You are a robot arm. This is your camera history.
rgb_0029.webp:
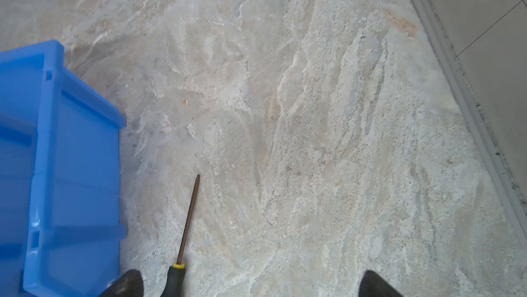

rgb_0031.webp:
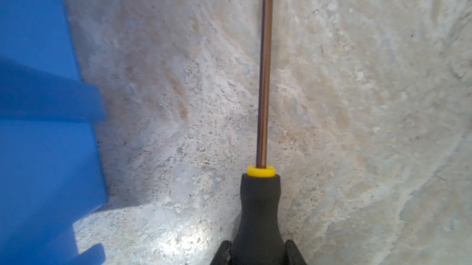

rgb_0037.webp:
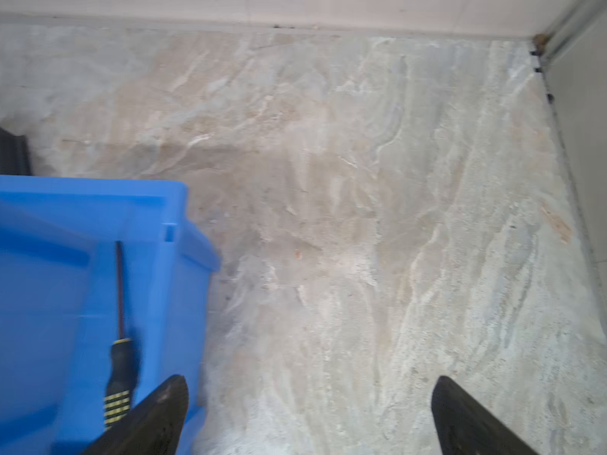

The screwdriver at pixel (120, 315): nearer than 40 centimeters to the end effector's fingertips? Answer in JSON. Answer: {"estimate": true}
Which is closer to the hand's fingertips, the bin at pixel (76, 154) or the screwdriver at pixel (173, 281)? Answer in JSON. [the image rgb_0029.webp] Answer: {"estimate": "screwdriver"}
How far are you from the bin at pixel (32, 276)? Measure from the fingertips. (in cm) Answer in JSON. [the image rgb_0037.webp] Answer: {"estimate_cm": 26.1}
